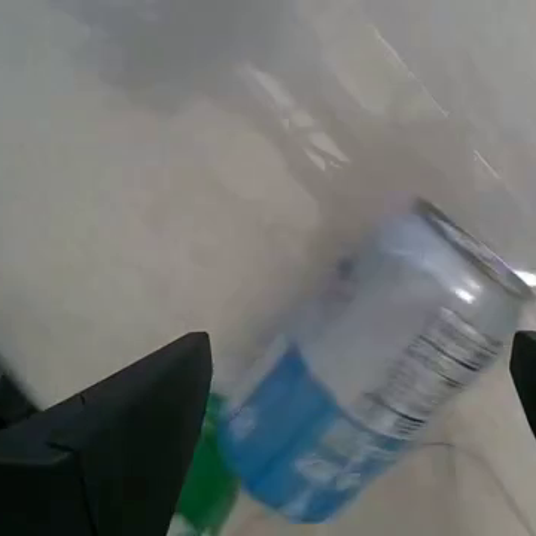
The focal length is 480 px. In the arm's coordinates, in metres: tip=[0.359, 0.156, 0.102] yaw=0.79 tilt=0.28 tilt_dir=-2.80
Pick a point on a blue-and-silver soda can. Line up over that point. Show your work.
Blue-and-silver soda can: pixel (374, 371)
Where the gripper would land: (380, 317)
Gap right in the image ≈ -0.001 m
Gap up in the image ≈ -0.015 m
Image right, in the arm's axes = (cos(yaw), sin(yaw)) = (cos(0.79), sin(0.79)) = (0.704, 0.710)
Image up, in the arm's axes = (-sin(yaw), cos(yaw)) = (-0.710, 0.704)
Move = gap right · image right + gap up · image up = -0.001 · (0.704, 0.710) + (-0.015) · (-0.710, 0.704) = (0.010, -0.011) m
Target = tip + move = (0.359, 0.156) + (0.010, -0.011) = (0.369, 0.145) m
Length of the move = √(0.010² + (-0.011)²) = 0.015 m
Lined up already (within 0.02 m)? 0.015 < 0.02, so yes
